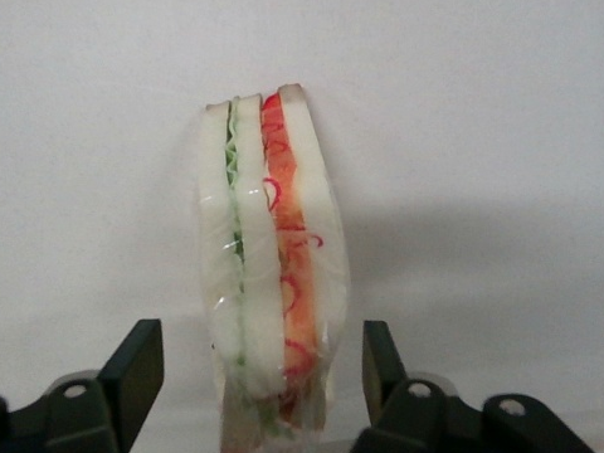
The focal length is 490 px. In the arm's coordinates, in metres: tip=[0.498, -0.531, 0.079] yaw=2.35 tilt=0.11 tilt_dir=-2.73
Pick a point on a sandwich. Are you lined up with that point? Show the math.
Sandwich: at (272, 266)
Going straight down, the gripper lands at: (265, 339)
Offset right in the image ≈ 0.003 m
Offset up in the image ≈ 0.024 m
Image right, in the arm's axes = (cos(yaw), sin(yaw)) = (cos(2.35), sin(2.35)) = (-0.703, 0.711)
Image up, in the arm's axes = (-sin(yaw), cos(yaw)) = (-0.711, -0.703)
Move = offset right × image right + offset up × image up = 0.003 × (-0.703, 0.711) + 0.024 × (-0.711, -0.703) = (-0.019, -0.015) m
New position = tip + move = (0.498, -0.531) + (-0.019, -0.015) = (0.479, -0.546) m
Length of the move = √((-0.019)² + (-0.015)²) = 0.024 m
Lined up (within 0.02 m)? 0.024 ≥ 0.02, so no
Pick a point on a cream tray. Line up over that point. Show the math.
Cream tray: at (498, 102)
Going straight down, the gripper lands at: (265, 339)
Offset right in the image ≈ 0.113 m
Offset up in the image ≈ 0.085 m
Image right, in the arm's axes = (cos(yaw), sin(yaw)) = (cos(2.35), sin(2.35)) = (-0.703, 0.711)
Image up, in the arm's axes = (-sin(yaw), cos(yaw)) = (-0.711, -0.703)
Move = offset right × image right + offset up × image up = 0.113 × (-0.703, 0.711) + 0.085 × (-0.711, -0.703) = (-0.140, 0.021) m
New position = tip + move = (0.498, -0.531) + (-0.140, 0.021) = (0.358, -0.510) m
Length of the move = √((-0.140)² + 0.021²) = 0.142 m
Lined up to begin with (within 0.02 m)? 0.142 ≥ 0.02, so no
